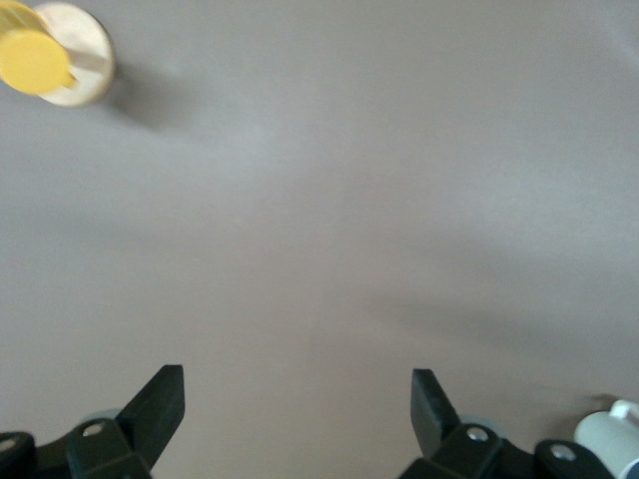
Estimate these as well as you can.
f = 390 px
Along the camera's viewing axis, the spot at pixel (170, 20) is 0.518 m out.
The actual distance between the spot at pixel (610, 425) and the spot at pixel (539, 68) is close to 0.495 m.
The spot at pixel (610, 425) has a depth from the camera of 0.529 m.
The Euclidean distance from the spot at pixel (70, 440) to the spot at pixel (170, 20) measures 0.565 m.
